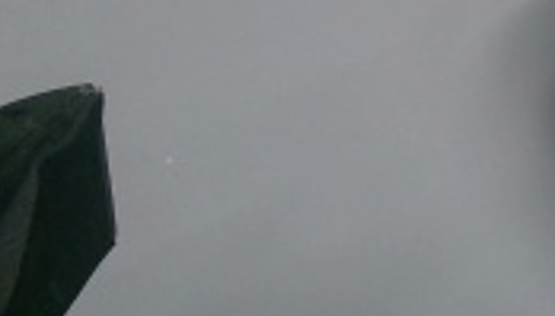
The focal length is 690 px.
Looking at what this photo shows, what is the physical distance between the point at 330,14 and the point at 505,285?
11.9 cm

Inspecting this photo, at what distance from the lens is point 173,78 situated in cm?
23.7

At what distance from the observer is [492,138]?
8.64 inches

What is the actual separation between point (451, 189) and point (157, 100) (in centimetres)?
9.8

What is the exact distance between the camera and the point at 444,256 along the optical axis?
0.195 m

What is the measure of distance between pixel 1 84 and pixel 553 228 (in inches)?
7.06

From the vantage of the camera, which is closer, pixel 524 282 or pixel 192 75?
pixel 524 282

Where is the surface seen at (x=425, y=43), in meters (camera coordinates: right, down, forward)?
(0.055, -0.042, 0.247)

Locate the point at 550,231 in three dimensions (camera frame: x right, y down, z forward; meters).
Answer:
(0.080, 0.022, 0.198)

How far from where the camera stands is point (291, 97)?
231mm

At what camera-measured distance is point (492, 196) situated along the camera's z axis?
0.678 ft

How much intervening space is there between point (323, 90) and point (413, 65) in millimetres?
34

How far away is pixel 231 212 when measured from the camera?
205 mm

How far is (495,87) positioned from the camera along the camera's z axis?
233mm

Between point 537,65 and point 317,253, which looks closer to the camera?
point 317,253

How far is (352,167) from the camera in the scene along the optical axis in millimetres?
214

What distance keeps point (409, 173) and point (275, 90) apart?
0.054m

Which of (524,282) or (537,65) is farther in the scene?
(537,65)

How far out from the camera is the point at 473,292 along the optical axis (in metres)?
0.188

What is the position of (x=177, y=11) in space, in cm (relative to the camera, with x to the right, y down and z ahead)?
(-3.6, -5.4, 25.8)

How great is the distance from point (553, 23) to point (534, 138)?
6.1cm
